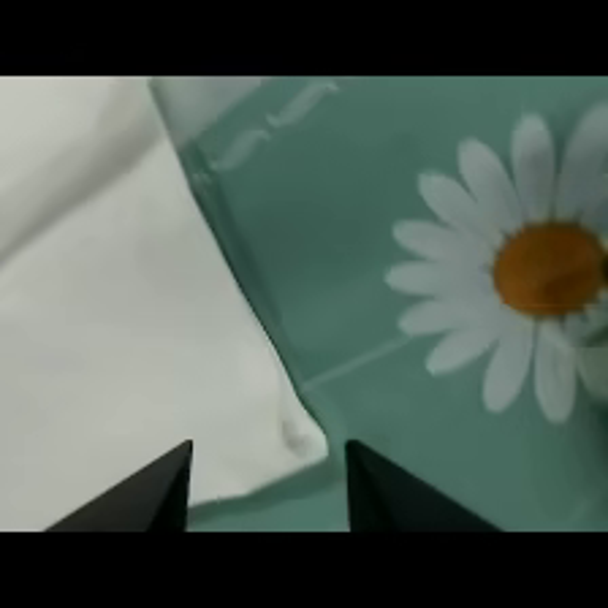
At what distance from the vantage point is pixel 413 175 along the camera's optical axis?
0.260 metres

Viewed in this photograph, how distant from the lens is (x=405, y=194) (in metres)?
0.263

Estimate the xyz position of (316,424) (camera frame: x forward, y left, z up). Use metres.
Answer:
(0.310, -0.026, -0.043)

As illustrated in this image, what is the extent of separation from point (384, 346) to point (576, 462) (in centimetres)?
9.1

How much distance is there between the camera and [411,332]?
0.907 ft

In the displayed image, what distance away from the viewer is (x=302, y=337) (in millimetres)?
303

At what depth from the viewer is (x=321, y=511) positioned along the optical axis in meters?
0.319

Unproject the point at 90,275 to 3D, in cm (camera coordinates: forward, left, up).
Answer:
(36.1, 10.0, 3.6)

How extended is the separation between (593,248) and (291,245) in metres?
0.126

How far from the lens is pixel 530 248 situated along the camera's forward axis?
24.5 cm

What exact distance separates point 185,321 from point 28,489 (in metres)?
0.186

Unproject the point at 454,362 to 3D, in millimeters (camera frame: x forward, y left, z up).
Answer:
(269, -83, -11)

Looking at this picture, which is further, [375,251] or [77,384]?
[77,384]

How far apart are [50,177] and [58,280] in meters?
0.060

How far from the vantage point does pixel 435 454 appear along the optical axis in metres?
0.283

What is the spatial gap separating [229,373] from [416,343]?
0.335ft

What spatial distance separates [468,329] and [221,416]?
0.140m

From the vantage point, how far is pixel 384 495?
6.13 inches

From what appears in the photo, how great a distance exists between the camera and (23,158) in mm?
368

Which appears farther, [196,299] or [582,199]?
[196,299]
